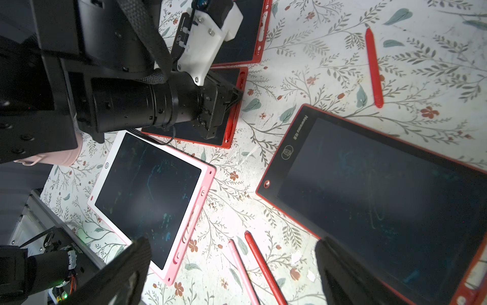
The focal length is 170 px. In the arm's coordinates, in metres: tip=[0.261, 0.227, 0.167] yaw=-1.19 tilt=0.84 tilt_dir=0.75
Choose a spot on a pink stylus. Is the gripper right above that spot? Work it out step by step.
Pink stylus: at (237, 261)
Spot straight below the gripper: (279, 224)
Gap right in the picture ≈ -0.061 m
Gap up in the picture ≈ -0.047 m
Picture right, in the arm's axes = (cos(yaw), sin(yaw)) = (cos(-1.19), sin(-1.19)) = (0.372, -0.928)
Picture up, in the arm's axes = (-sin(yaw), cos(yaw)) = (0.928, 0.372)
Move = gap right · picture right + gap up · picture up = -0.061 · (0.372, -0.928) + (-0.047) · (0.928, 0.372) = (-0.066, 0.039) m
Target = tip + move = (0.261, 0.227) + (-0.066, 0.039) = (0.195, 0.266) m
Length of the move = √((-0.066)² + 0.039²) = 0.077 m
Lined up (within 0.02 m)? 0.077 ≥ 0.02, so no
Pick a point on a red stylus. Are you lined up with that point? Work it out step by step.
Red stylus: at (369, 36)
Spot straight below the gripper: (279, 224)
Gap right in the picture ≈ 0.142 m
Gap up in the picture ≈ 0.237 m
Picture right, in the arm's axes = (cos(yaw), sin(yaw)) = (cos(-1.19), sin(-1.19)) = (0.372, -0.928)
Picture up, in the arm's axes = (-sin(yaw), cos(yaw)) = (0.928, 0.372)
Move = gap right · picture right + gap up · picture up = 0.142 · (0.372, -0.928) + 0.237 · (0.928, 0.372) = (0.273, -0.044) m
Target = tip + move = (0.261, 0.227) + (0.273, -0.044) = (0.534, 0.183) m
Length of the move = √(0.273² + (-0.044)²) = 0.277 m
Lined up (within 0.02 m)? 0.277 ≥ 0.02, so no
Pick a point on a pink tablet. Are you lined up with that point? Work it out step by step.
Pink tablet: at (148, 196)
Spot straight below the gripper: (279, 224)
Gap right in the picture ≈ -0.241 m
Gap up in the picture ≈ 0.037 m
Picture right, in the arm's axes = (cos(yaw), sin(yaw)) = (cos(-1.19), sin(-1.19)) = (0.372, -0.928)
Picture up, in the arm's axes = (-sin(yaw), cos(yaw)) = (0.928, 0.372)
Move = gap right · picture right + gap up · picture up = -0.241 · (0.372, -0.928) + 0.037 · (0.928, 0.372) = (-0.055, 0.237) m
Target = tip + move = (0.261, 0.227) + (-0.055, 0.237) = (0.206, 0.464) m
Length of the move = √((-0.055)² + 0.237²) = 0.243 m
Lined up (within 0.02 m)? 0.243 ≥ 0.02, so no
